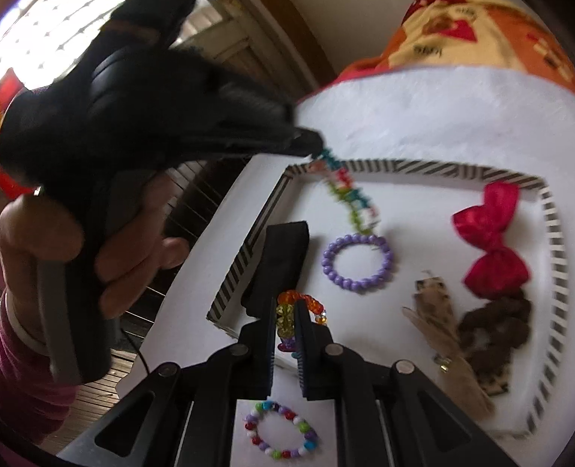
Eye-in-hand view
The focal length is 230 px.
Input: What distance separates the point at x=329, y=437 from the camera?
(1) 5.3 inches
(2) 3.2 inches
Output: 1
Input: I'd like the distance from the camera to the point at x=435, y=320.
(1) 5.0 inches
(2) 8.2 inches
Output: 1
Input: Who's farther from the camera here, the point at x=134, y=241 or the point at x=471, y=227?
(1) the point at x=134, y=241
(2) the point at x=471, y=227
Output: 2
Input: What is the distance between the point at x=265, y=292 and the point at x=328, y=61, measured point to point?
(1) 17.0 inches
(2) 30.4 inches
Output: 2
